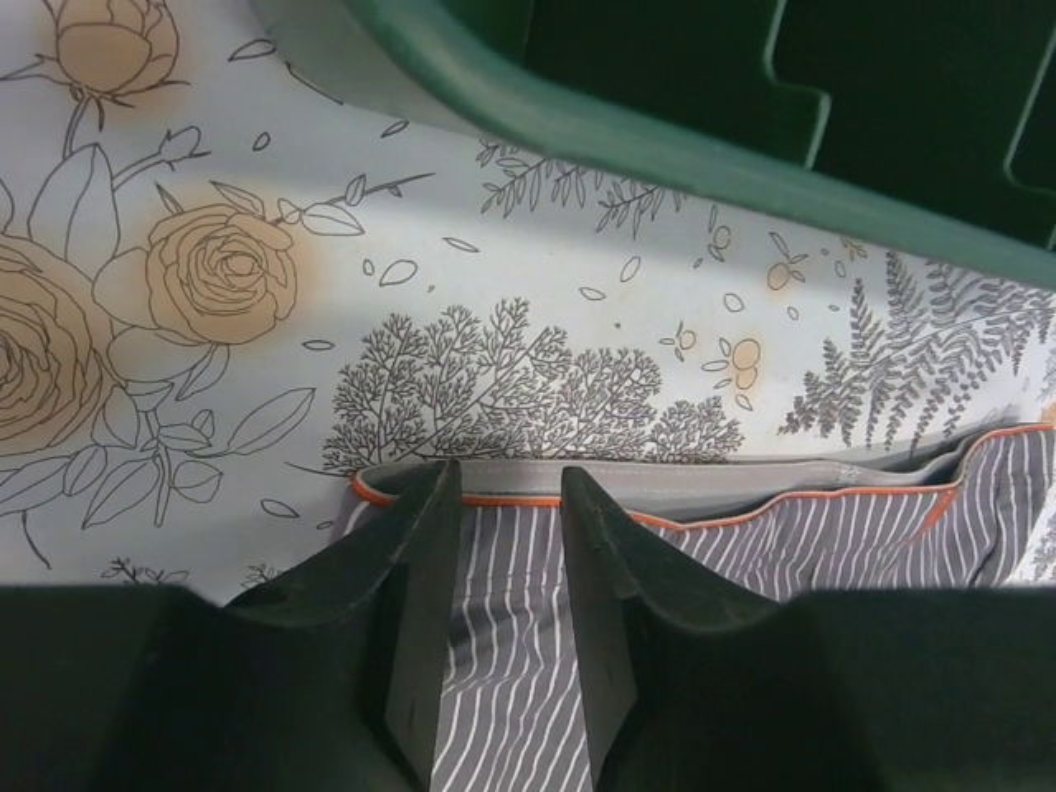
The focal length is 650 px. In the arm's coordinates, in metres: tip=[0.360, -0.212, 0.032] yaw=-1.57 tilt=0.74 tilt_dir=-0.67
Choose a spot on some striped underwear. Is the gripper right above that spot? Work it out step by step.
Striped underwear: at (786, 528)
Where the gripper would land: (484, 460)
Gap right in the picture ≈ 0.115 m
Gap up in the picture ≈ -0.049 m
Picture right, in the arm's axes = (cos(yaw), sin(yaw)) = (cos(-1.57), sin(-1.57)) = (0.001, -1.000)
Picture up, in the arm's axes = (-sin(yaw), cos(yaw)) = (1.000, 0.001)
Move = gap right × picture right + gap up × picture up = 0.115 × (0.001, -1.000) + (-0.049) × (1.000, 0.001) = (-0.049, -0.115) m
Goal = tip + move = (0.360, -0.212) + (-0.049, -0.115) = (0.311, -0.327) m
Length of the move = √((-0.049)² + (-0.115)²) = 0.125 m
Lined up (within 0.02 m)? 0.125 ≥ 0.02, so no
